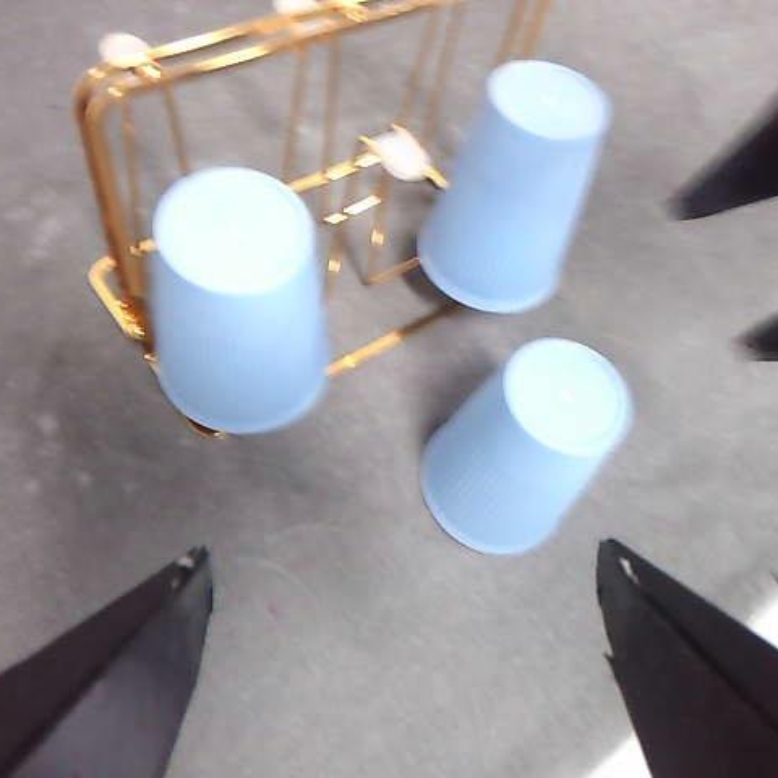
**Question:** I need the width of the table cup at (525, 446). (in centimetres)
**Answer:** 6.8 centimetres

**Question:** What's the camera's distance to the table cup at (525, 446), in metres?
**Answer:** 0.306 metres

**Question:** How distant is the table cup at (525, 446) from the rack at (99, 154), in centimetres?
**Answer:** 20.3 centimetres

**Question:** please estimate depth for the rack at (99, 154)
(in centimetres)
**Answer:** 28.1 centimetres

